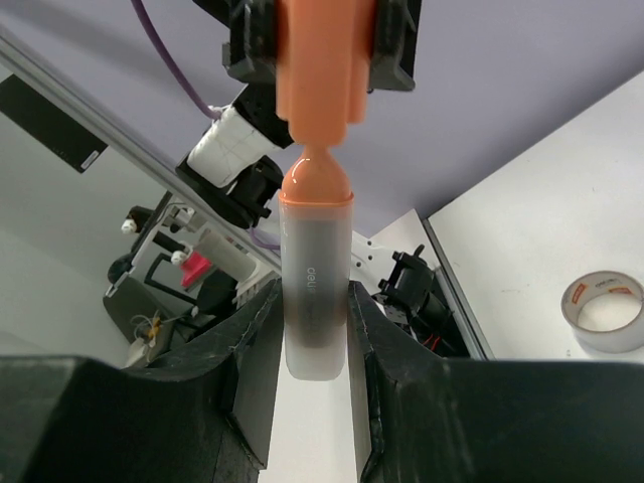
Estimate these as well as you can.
Operator: Am I right that the spot at 149,107 is closer to the camera than the spot at 191,287, or not? (Y/N)
Robot: Y.
Operator: How much farther away does the spot at 157,345 sit than the spot at 458,82, in mm? No need to be exact.
Robot: About 1703 millimetres.
Operator: What's the camera's distance to the spot at 361,164, in mm? No need to be exact.
Robot: About 793 millimetres.
